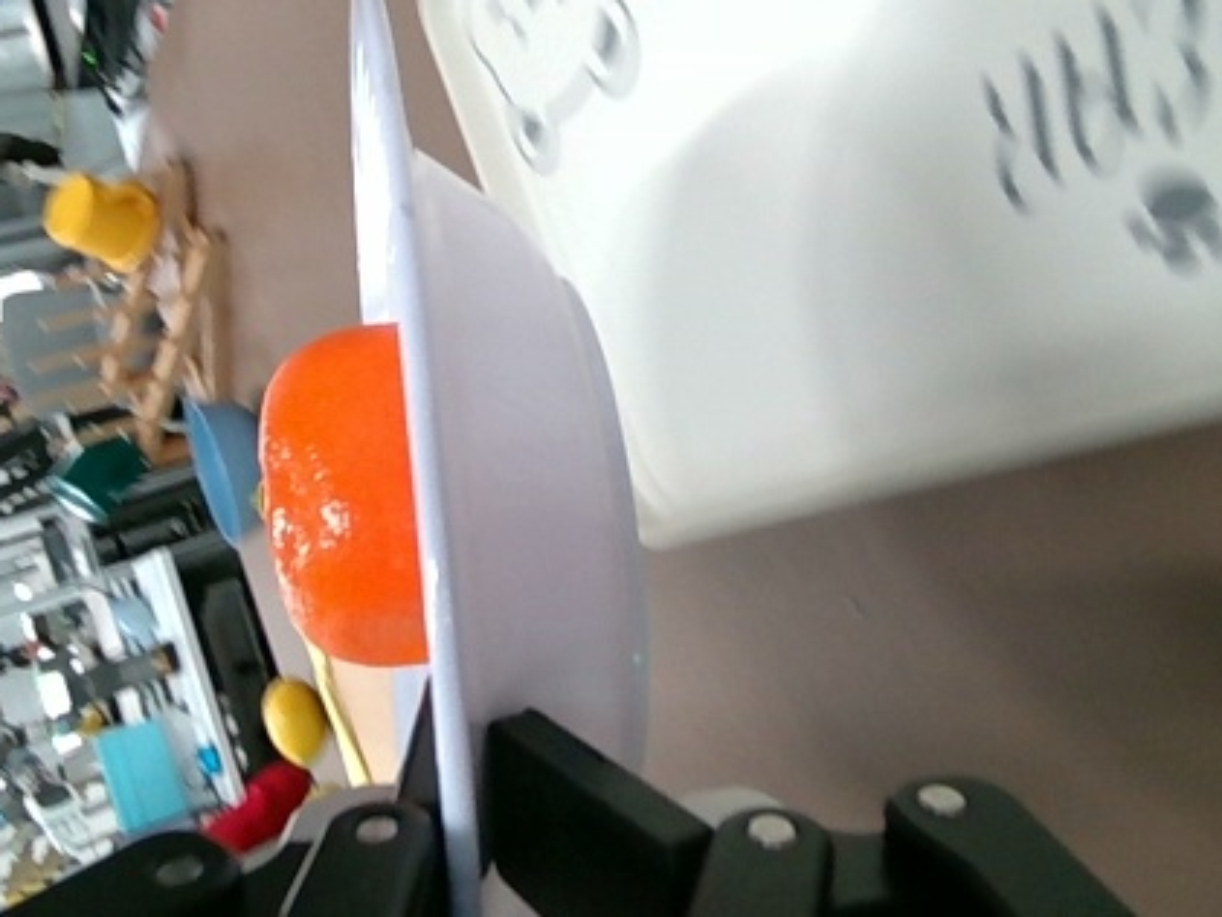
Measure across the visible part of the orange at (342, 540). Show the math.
Physical size ≈ 5.8 cm
Edge pixels: (323, 338), (354, 661)
Size in the image = √((354 − 323)² + (661 − 338)²) = 324 px
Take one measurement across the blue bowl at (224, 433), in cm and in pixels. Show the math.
Physical size ≈ 12.4 cm
Edge pixels: (221, 405), (228, 542)
Size in the image = √((228 − 221)² + (542 − 405)²) = 137 px
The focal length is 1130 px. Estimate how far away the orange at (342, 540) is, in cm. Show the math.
Depth = focal length × physical size ÷ size in the image = 1130 × 5.8 ÷ 324 = 20.2 cm
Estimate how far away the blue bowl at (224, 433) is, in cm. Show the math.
Depth = focal length × physical size ÷ size in the image = 1130 × 12.4 ÷ 137 = 102.3 cm
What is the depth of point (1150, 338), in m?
0.242
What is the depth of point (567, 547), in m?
0.151
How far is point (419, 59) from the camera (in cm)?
53.3
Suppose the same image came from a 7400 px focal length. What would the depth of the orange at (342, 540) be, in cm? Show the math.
Depth = focal length × physical size ÷ size in the image = 7400 × 5.8 ÷ 324 = 132.5 cm
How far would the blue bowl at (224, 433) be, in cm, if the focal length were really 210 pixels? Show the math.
Depth = focal length × physical size ÷ size in the image = 210 × 12.4 ÷ 137 = 19.0 cm
